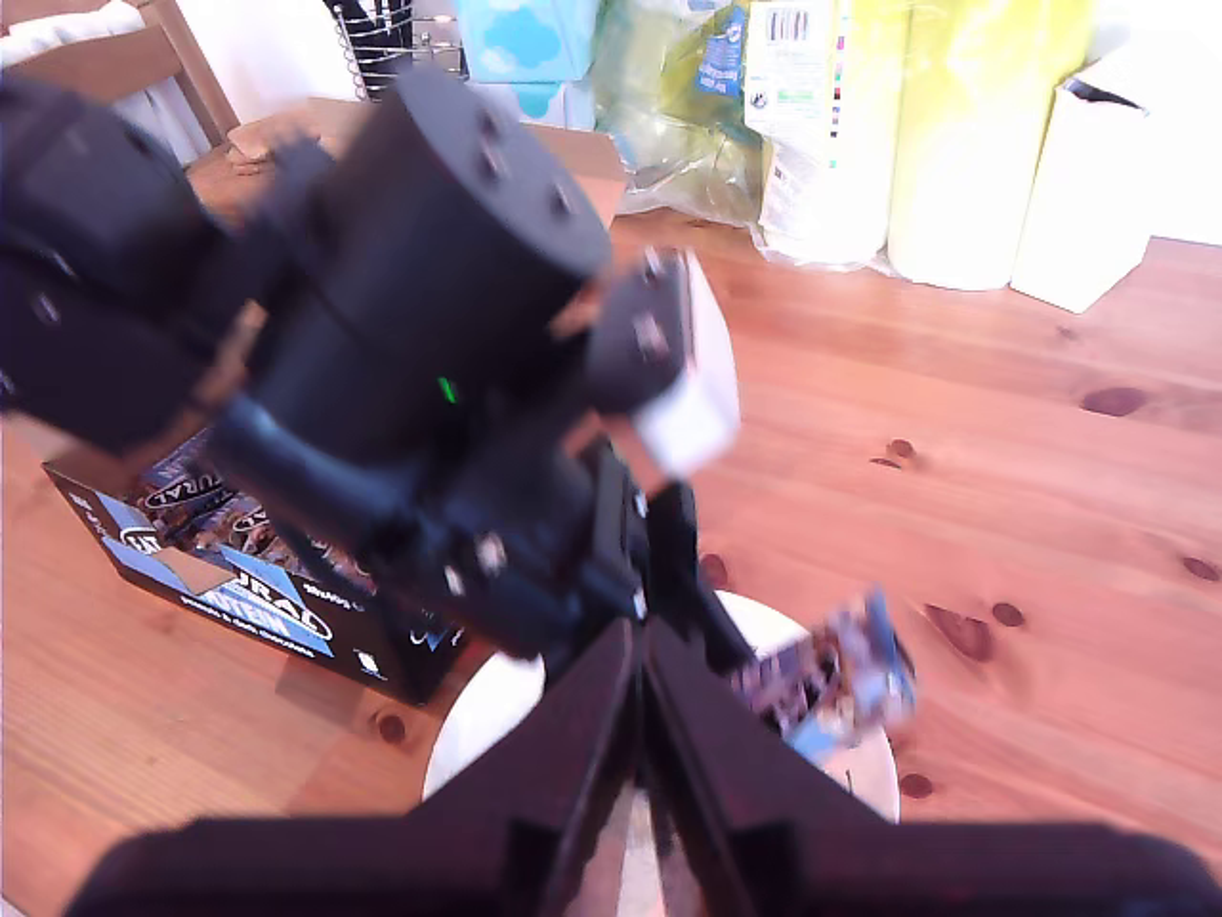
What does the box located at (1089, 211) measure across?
That'd be about 7.5cm.
